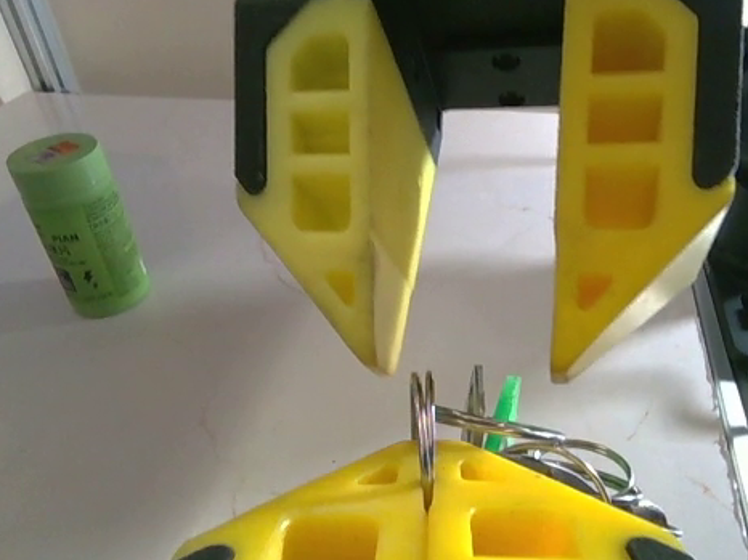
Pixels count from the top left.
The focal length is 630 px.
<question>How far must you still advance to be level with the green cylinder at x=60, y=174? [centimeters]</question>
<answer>Looking down the gripper's axis, the fingertips are behind the green cylinder at x=60, y=174 by 25.6 centimeters.</answer>
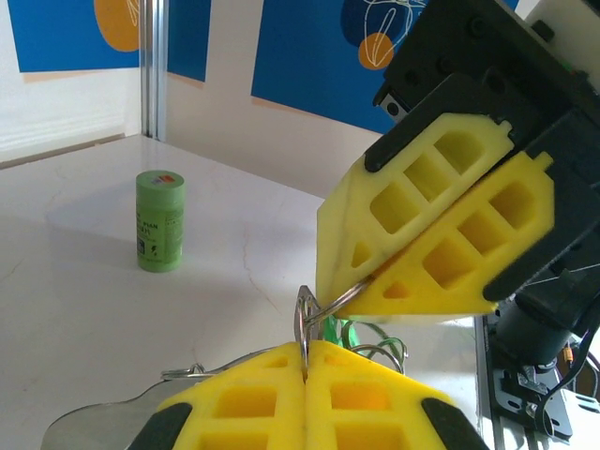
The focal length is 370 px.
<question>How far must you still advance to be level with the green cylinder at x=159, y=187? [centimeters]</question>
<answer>Looking down the gripper's axis, the fingertips are behind the green cylinder at x=159, y=187 by 28.4 centimeters.</answer>
